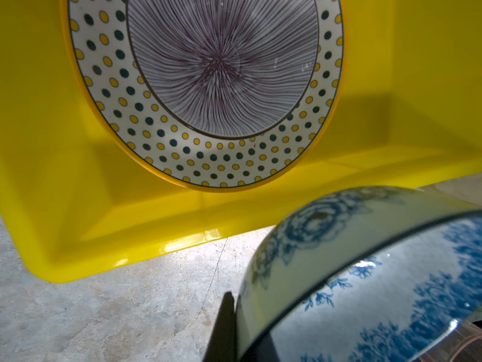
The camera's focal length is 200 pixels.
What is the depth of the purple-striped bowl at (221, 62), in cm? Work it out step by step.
Physical size ≈ 17.8 cm
Edge pixels: (87, 95), (336, 95)
Size in the image = 336 - 87 = 249 px
Distance from the camera = focal length × physical size / size in the image = 200 × 17.8 / 249 = 14.3 cm
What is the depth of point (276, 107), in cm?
15.3
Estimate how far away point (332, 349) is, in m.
0.122
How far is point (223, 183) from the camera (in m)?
0.165
